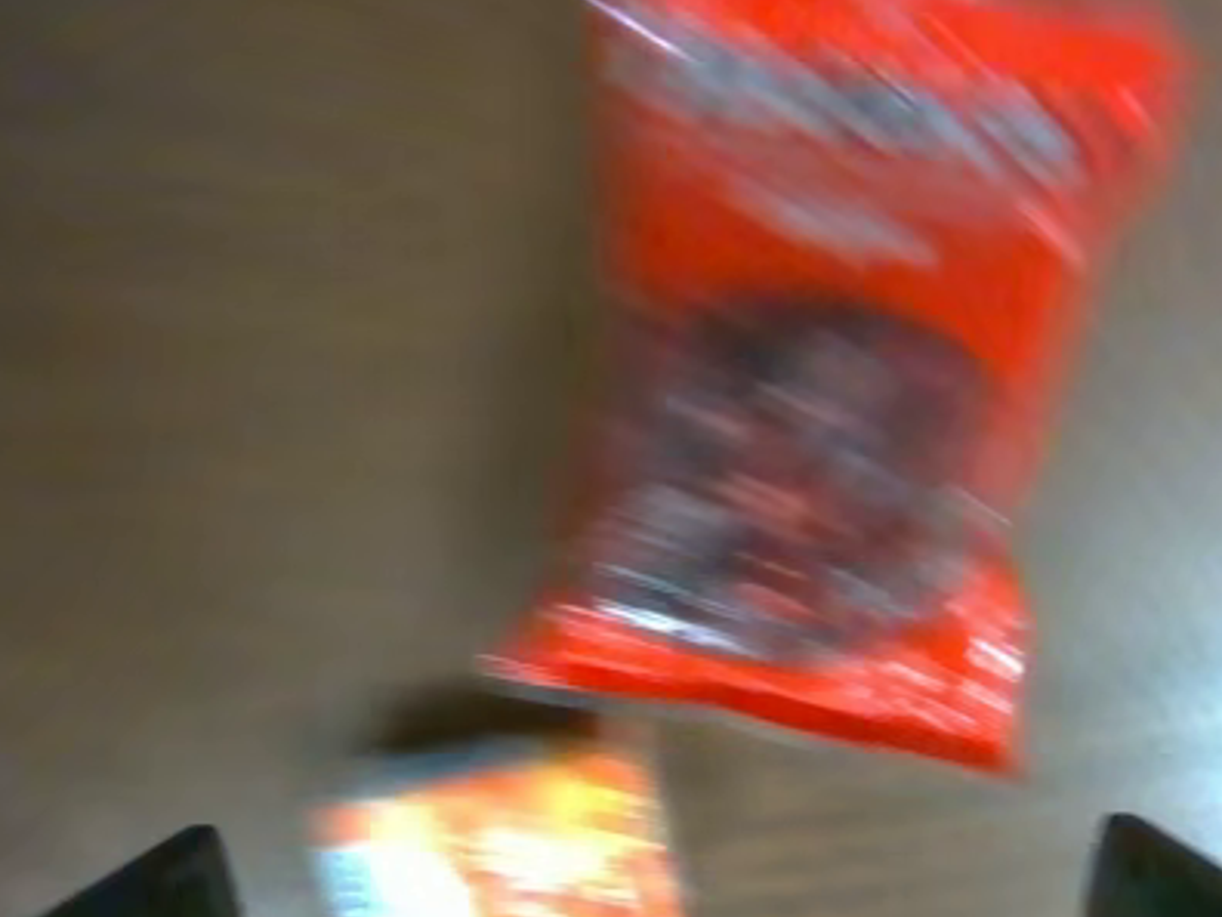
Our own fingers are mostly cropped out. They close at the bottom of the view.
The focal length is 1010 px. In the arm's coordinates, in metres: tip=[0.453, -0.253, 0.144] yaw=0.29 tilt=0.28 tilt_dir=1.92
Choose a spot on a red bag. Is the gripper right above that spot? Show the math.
Red bag: pixel (890, 131)
Going straight down, the gripper lands at: (673, 583)
Gap right in the image: about 0.043 m
Gap up in the image: about 0.092 m
Image right, in the arm's axes = (cos(yaw), sin(yaw)) = (cos(0.29), sin(0.29)) = (0.958, 0.286)
Image up, in the arm's axes = (-sin(yaw), cos(yaw)) = (-0.286, 0.958)
Move = gap right * image right + gap up * image up = 0.043 * (0.958, 0.286) + 0.092 * (-0.286, 0.958) = (0.015, 0.100) m
Target = tip + move = (0.453, -0.253) + (0.015, 0.100) = (0.468, -0.153) m
Length of the move = sqrt(0.015^2 + 0.100^2) = 0.101 m
Lined up (within 0.02 m)? 0.101 >= 0.02, so no
